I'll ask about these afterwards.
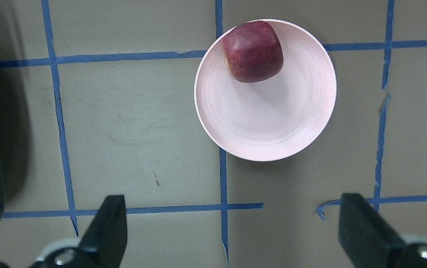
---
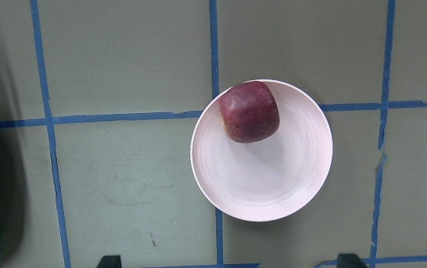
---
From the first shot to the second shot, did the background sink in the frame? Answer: yes
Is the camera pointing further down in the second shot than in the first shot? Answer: no
